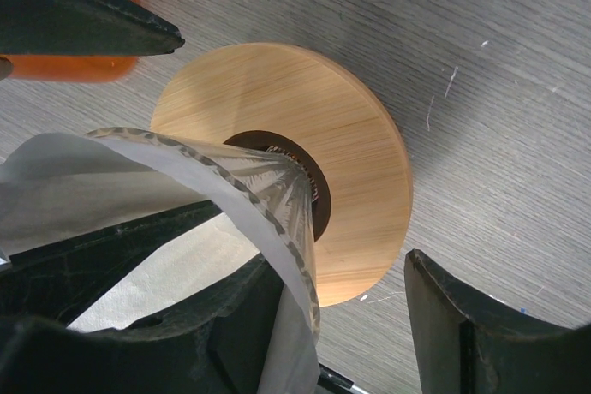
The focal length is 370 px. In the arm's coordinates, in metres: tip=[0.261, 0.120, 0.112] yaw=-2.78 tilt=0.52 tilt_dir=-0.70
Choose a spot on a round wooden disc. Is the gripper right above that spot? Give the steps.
Round wooden disc: pixel (259, 86)
Where the gripper would land: (349, 246)
Gap right in the image ≈ -0.034 m
Gap up in the image ≈ 0.063 m
Image right, in the arm's axes = (cos(yaw), sin(yaw)) = (cos(-2.78), sin(-2.78)) = (-0.935, -0.354)
Image up, in the arm's axes = (-sin(yaw), cos(yaw)) = (0.354, -0.935)
Move = gap right × image right + gap up × image up = -0.034 × (-0.935, -0.354) + 0.063 × (0.354, -0.935) = (0.054, -0.047) m
Target = tip + move = (0.261, 0.120) + (0.054, -0.047) = (0.315, 0.073) m
Length of the move = √(0.054² + (-0.047)²) = 0.072 m
Lined up (within 0.02 m)? 0.072 ≥ 0.02, so no
